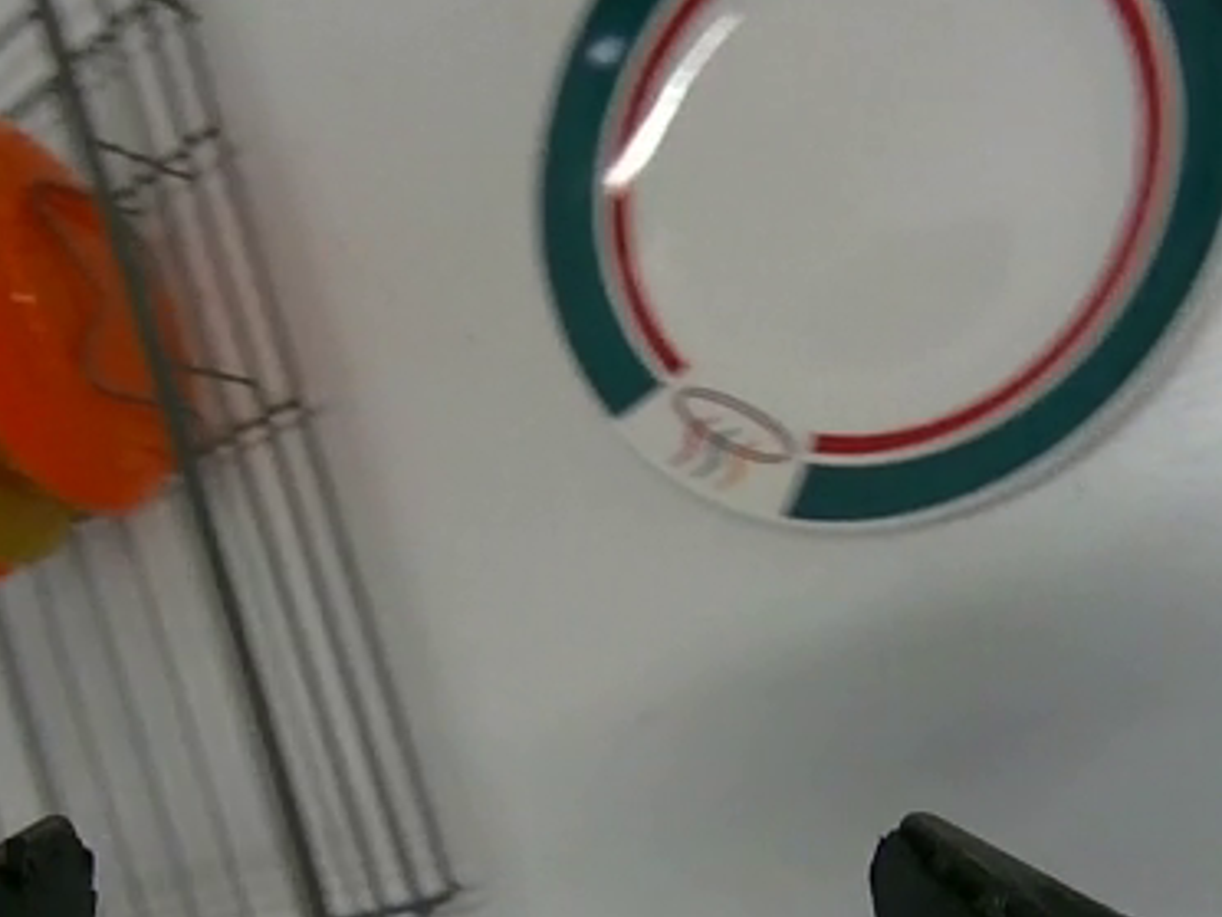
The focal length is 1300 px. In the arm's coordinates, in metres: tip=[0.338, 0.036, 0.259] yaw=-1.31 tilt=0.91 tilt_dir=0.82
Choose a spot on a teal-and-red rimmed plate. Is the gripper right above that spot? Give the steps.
Teal-and-red rimmed plate: pixel (898, 116)
Where the gripper would land: (1013, 625)
Error right in the picture ≈ -0.031 m
Error up in the picture ≈ 0.142 m
Picture right, in the arm's axes = (cos(yaw), sin(yaw)) = (cos(-1.31), sin(-1.31)) = (0.258, -0.966)
Picture up, in the arm's axes = (-sin(yaw), cos(yaw)) = (0.966, 0.258)
Move = error right × picture right + error up × picture up = -0.031 × (0.258, -0.966) + 0.142 × (0.966, 0.258) = (0.129, 0.067) m
New position = tip + move = (0.338, 0.036) + (0.129, 0.067) = (0.467, 0.103) m
Length of the move = √(0.129² + 0.067²) = 0.145 m
Lined up (within 0.02 m)? 0.145 ≥ 0.02, so no
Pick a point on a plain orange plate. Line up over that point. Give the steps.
Plain orange plate: pixel (1, 241)
Where the gripper would land: (1013, 625)
Error right in the picture ≈ -0.295 m
Error up in the picture ≈ 0.123 m
Picture right, in the arm's axes = (cos(yaw), sin(yaw)) = (cos(-1.31), sin(-1.31)) = (0.258, -0.966)
Picture up, in the arm's axes = (-sin(yaw), cos(yaw)) = (0.966, 0.258)
Move = error right × picture right + error up × picture up = -0.295 × (0.258, -0.966) + 0.123 × (0.966, 0.258) = (0.043, 0.317) m
New position = tip + move = (0.338, 0.036) + (0.043, 0.317) = (0.381, 0.353) m
Length of the move = √(0.043² + 0.317²) = 0.320 m
Lined up before the move (within 0.02 m)? 0.320 ≥ 0.02, so no
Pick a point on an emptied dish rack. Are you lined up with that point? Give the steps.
Emptied dish rack: pixel (175, 685)
Where the gripper would land: (1013, 625)
Error right in the picture ≈ -0.336 m
Error up in the picture ≈ -0.042 m
Picture right, in the arm's axes = (cos(yaw), sin(yaw)) = (cos(-1.31), sin(-1.31)) = (0.258, -0.966)
Picture up, in the arm's axes = (-sin(yaw), cos(yaw)) = (0.966, 0.258)
Move = error right × picture right + error up × picture up = -0.336 × (0.258, -0.966) + (-0.042) × (0.966, 0.258) = (-0.127, 0.314) m
New position = tip + move = (0.338, 0.036) + (-0.127, 0.314) = (0.211, 0.350) m
Length of the move = √((-0.127)² + 0.314²) = 0.339 m
Lined up (within 0.02 m)? 0.339 ≥ 0.02, so no
